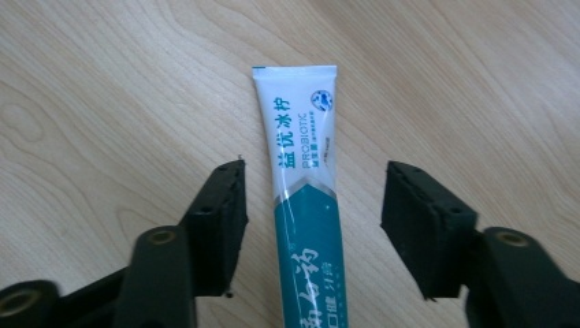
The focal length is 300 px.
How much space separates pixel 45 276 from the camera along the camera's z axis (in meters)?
0.145

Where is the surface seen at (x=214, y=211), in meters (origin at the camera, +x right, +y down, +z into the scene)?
(-0.018, 0.011, 0.070)

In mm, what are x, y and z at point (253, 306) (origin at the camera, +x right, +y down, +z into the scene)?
(-19, 75, 156)

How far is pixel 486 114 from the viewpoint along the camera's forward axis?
0.605 feet

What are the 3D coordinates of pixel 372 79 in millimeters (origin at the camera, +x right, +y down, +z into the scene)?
(50, -50, 178)

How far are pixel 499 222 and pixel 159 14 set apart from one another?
233 mm

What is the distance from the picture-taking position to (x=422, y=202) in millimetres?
75

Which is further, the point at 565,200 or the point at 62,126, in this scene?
the point at 565,200

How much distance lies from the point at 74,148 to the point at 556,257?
0.927ft

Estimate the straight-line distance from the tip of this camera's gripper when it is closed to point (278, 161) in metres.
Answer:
0.035

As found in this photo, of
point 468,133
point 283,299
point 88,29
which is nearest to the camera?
point 283,299

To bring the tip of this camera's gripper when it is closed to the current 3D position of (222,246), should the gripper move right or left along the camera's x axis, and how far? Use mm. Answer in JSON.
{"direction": "left", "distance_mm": 25}

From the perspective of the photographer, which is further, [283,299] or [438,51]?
[438,51]

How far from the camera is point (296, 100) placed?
15.4 cm

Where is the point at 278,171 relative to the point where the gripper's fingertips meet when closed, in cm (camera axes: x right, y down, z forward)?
(-1.4, -0.3, 3.1)

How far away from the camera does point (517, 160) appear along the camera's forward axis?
184mm

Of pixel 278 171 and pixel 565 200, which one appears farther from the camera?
pixel 565 200

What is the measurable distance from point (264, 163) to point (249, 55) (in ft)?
0.206

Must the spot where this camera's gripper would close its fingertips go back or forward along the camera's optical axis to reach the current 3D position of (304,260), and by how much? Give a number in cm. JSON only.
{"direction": "forward", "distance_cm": 2.5}

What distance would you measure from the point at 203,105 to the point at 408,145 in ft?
0.395

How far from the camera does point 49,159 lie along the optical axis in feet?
0.494

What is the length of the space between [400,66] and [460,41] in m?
0.046

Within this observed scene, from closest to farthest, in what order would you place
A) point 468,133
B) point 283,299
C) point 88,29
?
point 283,299 → point 88,29 → point 468,133

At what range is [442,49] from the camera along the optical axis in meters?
0.186

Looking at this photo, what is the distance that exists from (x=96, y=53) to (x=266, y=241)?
0.448 feet

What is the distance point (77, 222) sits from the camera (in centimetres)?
14.9

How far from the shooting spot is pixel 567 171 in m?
0.187
